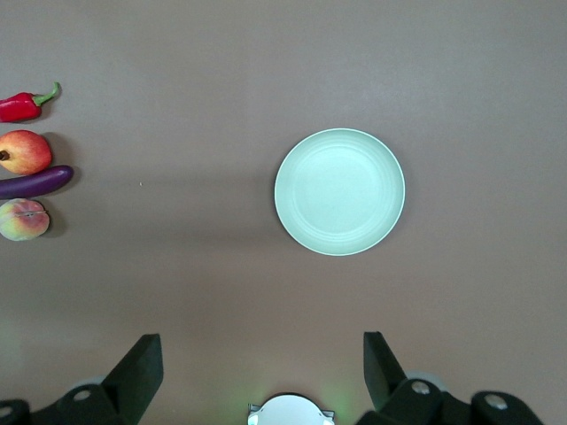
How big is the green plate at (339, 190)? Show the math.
Actual size: about 22.4 cm
Edge pixels: (275, 192), (404, 192)
Size in pixels = 404 - 275 = 129 px
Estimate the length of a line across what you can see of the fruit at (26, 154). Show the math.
Actual size: about 7.6 cm
Edge pixels: (26, 130), (26, 174)
Size in pixels = 174 - 130 = 44 px
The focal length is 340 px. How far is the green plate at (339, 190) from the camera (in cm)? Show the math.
Distance from the camera = focal length * actual size / size in pixels = 340 * 22.4 / 129 = 59.0 cm
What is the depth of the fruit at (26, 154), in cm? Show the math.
Distance from the camera = focal length * actual size / size in pixels = 340 * 7.6 / 44 = 58.7 cm
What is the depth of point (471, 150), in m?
0.581
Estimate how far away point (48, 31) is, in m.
0.587
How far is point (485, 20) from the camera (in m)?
0.533
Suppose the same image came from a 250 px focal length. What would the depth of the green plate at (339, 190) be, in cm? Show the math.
Distance from the camera = focal length * actual size / size in pixels = 250 * 22.4 / 129 = 43.4 cm
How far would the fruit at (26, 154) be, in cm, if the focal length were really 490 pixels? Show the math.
Distance from the camera = focal length * actual size / size in pixels = 490 * 7.6 / 44 = 84.6 cm
